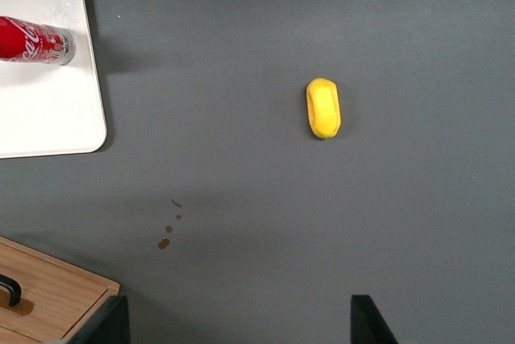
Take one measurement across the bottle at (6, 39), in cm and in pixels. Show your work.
Real size ~ 5.0 cm
Edge pixels: (3, 59), (11, 17)
Size in the image = sqrt((11 - 3)**2 + (59 - 17)**2) = 43 px
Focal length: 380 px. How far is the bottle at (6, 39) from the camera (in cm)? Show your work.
Distance = focal length * real size / size in the image = 380 * 5.0 / 43 = 44.2 cm
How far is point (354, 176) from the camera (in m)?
0.57
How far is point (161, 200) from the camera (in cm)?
60.2
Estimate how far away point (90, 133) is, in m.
0.58
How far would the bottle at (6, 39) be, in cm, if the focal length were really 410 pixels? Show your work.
Distance = focal length * real size / size in the image = 410 * 5.0 / 43 = 47.7 cm
